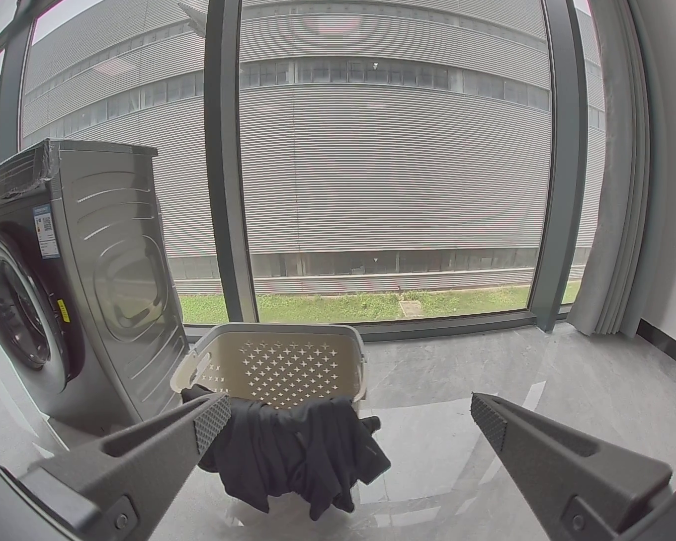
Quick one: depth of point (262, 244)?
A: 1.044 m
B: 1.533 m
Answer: A
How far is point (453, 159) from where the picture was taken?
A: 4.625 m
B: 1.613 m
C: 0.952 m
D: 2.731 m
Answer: C
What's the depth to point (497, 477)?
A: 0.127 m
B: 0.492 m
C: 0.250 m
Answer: B
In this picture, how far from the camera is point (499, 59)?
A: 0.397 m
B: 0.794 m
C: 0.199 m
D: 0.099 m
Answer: B
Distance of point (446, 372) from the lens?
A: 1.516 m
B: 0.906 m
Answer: B
